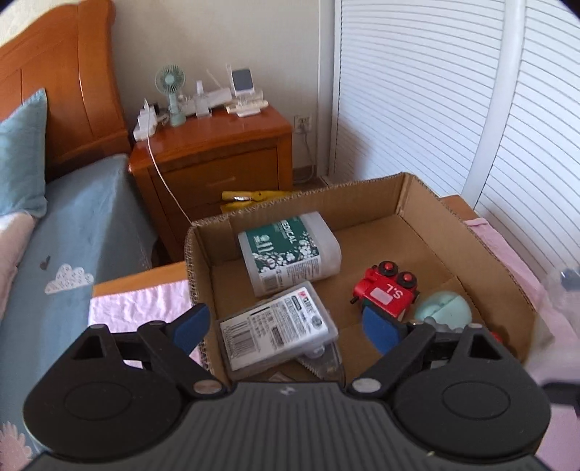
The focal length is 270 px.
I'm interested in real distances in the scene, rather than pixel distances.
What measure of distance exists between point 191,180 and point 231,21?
0.638 m

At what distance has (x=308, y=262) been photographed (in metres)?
0.229

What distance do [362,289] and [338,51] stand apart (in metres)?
1.063

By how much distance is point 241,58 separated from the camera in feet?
2.780

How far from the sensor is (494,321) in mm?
196

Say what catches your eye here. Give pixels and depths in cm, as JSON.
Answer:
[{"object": "pale green round toy", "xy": [443, 308], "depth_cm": 19.7}, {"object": "green label", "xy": [290, 253], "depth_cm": 23.0}, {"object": "flat refill case", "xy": [277, 328], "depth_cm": 19.9}, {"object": "cardboard box", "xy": [481, 250], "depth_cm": 20.3}, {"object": "red toy train", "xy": [386, 294], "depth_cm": 20.8}]

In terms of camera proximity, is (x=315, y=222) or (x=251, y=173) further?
(x=251, y=173)

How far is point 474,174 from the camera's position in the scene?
0.493 m

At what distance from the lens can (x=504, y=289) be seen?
181 mm

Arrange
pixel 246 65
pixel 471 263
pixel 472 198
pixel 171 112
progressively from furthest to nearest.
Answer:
pixel 246 65 > pixel 171 112 > pixel 472 198 > pixel 471 263

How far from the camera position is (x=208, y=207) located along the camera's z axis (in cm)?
81.5

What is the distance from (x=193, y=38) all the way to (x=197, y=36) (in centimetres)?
1.7

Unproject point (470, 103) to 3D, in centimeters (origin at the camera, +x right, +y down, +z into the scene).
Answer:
(42.6, -32.5, 45.7)

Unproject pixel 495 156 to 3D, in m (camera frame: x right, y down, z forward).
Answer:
(0.440, -0.183, 0.424)

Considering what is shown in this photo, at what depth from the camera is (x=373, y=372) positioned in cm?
6.5

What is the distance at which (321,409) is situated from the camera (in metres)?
0.051

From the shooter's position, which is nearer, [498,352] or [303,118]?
[498,352]

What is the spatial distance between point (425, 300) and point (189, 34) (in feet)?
3.454
